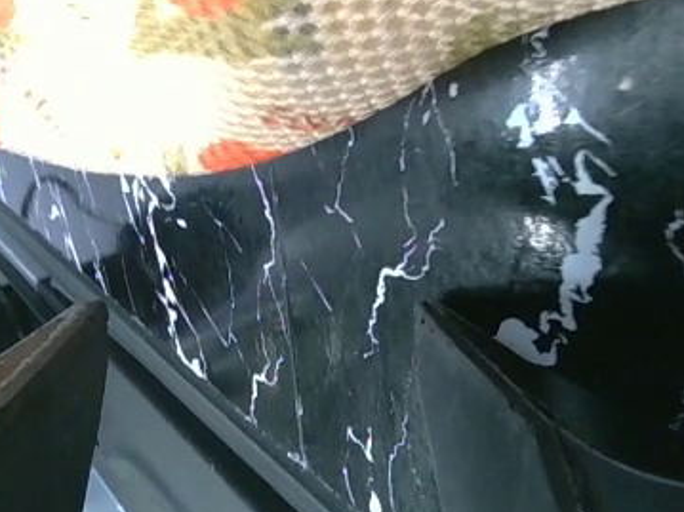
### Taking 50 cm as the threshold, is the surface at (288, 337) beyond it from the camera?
No

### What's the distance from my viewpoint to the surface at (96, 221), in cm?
31.6 cm

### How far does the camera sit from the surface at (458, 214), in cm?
13.8 cm

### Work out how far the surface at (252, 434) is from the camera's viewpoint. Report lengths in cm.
25.2 cm

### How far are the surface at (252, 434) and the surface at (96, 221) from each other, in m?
0.125 m

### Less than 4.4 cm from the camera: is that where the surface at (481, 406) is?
No

